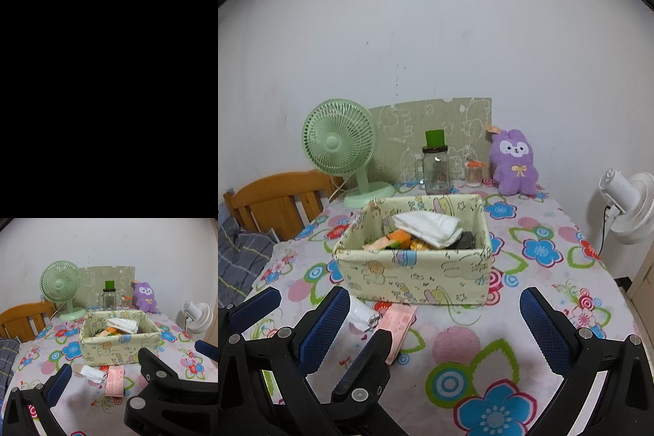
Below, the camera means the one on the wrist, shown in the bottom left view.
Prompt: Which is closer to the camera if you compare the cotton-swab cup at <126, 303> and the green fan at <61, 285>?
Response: green fan

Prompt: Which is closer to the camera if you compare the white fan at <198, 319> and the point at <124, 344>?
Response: point at <124, 344>

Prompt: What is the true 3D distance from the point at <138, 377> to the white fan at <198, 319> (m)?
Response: 0.750

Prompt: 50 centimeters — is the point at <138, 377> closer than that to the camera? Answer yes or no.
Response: yes

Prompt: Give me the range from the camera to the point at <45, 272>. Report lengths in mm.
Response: 375

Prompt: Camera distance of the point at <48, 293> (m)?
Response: 0.428

